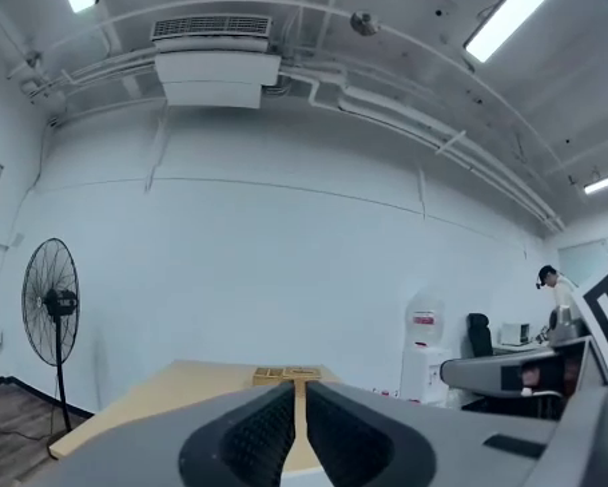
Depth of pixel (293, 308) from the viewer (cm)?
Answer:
143.8 centimeters.
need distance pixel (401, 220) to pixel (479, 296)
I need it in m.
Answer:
Roughly 1.336 meters in a straight line.
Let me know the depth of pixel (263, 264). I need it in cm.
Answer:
Maybe 149.8 centimeters.
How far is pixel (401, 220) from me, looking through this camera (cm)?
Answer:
The depth is 188.9 centimeters.
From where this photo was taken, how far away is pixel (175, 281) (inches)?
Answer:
About 52.3 inches.
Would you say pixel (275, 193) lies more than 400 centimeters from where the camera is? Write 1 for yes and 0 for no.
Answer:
0
